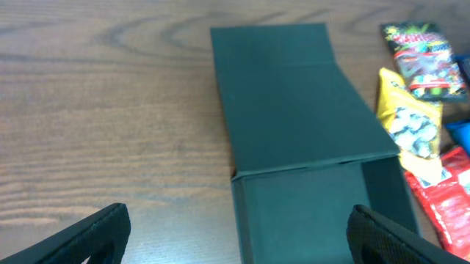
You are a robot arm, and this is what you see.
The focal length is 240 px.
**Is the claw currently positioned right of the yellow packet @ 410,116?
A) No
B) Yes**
A

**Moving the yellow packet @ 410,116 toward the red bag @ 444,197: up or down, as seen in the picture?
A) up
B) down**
B

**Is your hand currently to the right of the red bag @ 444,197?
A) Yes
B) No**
B

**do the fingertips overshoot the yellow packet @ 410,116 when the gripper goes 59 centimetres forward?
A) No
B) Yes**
B

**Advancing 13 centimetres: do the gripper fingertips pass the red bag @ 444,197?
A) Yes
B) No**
B

